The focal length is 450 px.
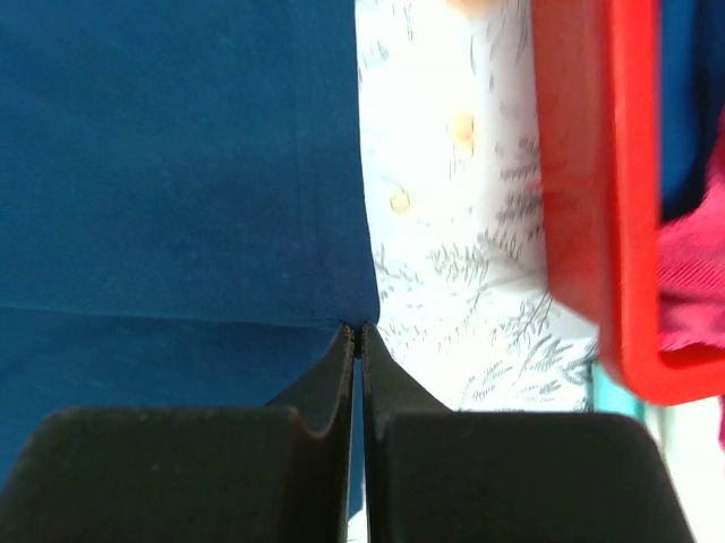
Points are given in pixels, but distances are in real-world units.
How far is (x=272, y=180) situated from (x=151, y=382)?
0.108m

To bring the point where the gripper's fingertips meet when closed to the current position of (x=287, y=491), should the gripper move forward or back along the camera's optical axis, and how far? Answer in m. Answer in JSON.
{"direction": "back", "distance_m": 0.114}

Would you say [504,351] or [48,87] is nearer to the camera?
[48,87]

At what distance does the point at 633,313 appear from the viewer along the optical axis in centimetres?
13.8

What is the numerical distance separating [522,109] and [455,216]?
0.185ft

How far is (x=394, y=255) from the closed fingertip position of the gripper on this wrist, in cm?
6.4

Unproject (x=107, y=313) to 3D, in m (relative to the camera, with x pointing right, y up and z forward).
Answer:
(-0.115, -0.017, 0.198)

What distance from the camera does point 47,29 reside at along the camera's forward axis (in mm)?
171

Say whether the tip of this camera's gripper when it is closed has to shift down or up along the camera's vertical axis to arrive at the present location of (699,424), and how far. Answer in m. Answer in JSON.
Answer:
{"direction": "down", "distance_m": 0.048}

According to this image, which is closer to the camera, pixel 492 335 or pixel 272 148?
pixel 272 148

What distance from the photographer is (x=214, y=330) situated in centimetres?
20.3

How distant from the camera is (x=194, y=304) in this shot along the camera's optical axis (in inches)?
7.82

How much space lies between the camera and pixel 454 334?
217mm

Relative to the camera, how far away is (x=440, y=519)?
1.15 inches

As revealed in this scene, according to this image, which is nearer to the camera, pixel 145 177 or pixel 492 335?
pixel 145 177

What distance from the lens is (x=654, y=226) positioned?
0.436 feet

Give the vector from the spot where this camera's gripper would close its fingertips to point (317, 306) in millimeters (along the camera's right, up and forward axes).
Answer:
(-19, 6, 50)

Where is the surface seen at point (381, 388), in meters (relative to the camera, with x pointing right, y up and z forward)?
(0.004, -0.023, 0.090)

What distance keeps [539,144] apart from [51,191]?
0.699 ft

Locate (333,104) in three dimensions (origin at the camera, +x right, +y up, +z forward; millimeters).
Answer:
(-13, 74, 190)

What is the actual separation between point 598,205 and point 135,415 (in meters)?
0.143

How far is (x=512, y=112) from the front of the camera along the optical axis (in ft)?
0.653

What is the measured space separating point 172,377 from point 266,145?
11.3 cm

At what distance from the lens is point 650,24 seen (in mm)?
121
